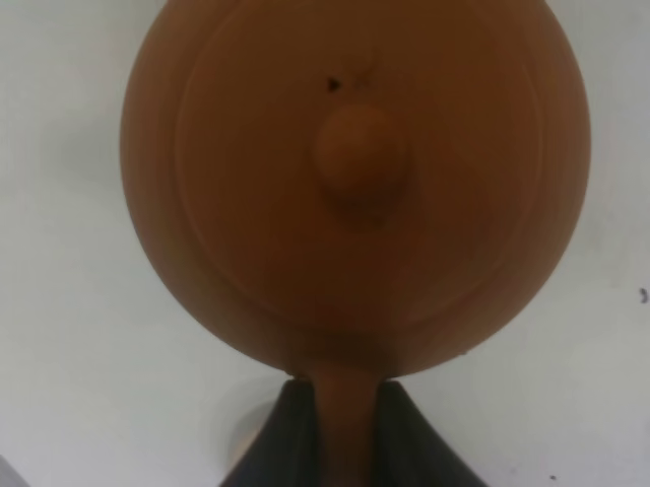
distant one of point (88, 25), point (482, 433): point (482, 433)
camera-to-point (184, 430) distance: 10.2 inches
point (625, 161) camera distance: 7.3 inches
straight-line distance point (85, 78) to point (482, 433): 7.8 inches
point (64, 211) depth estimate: 8.4 inches
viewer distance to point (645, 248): 7.7 inches
